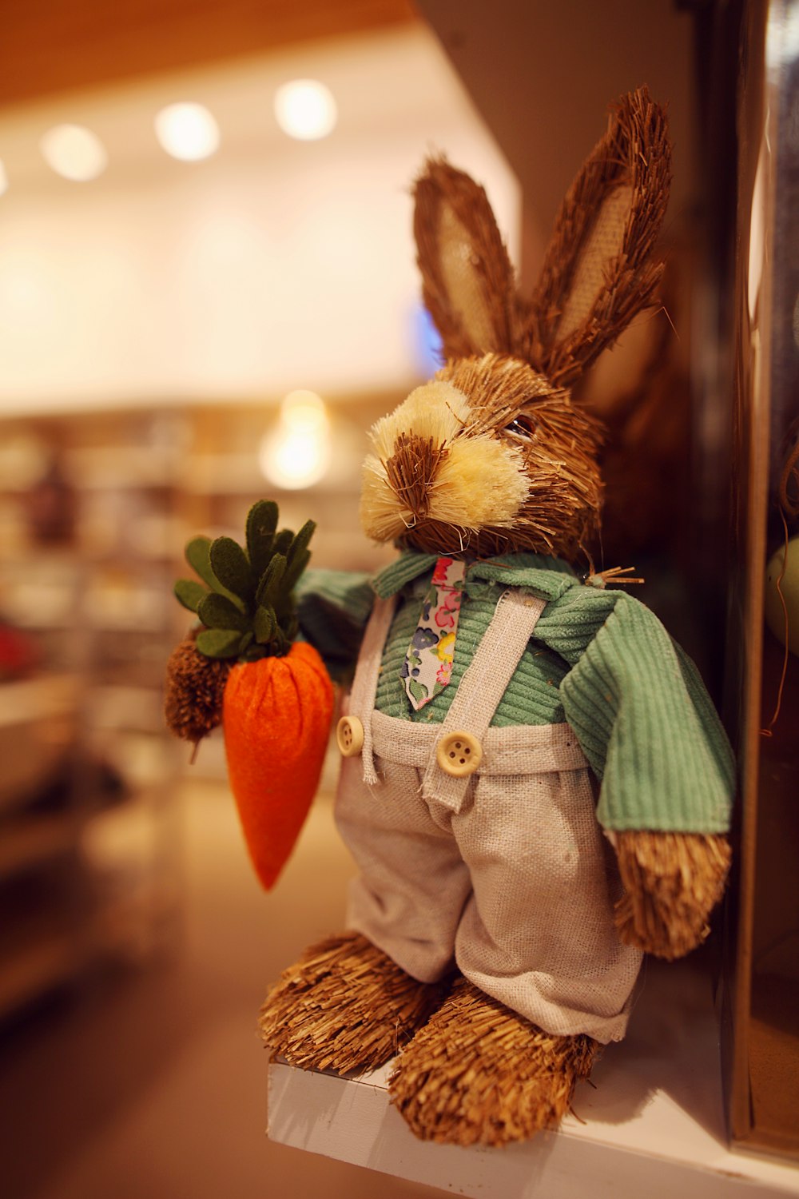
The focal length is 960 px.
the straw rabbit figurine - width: 4.9 in
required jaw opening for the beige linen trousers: 3.3 in
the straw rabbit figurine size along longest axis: 13.2 in
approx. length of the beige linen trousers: 5.8 in
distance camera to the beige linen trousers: 11.7 in
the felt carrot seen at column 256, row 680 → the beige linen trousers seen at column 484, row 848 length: 3.6 in
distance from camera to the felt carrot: 12.6 in
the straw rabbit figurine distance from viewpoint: 11.8 in
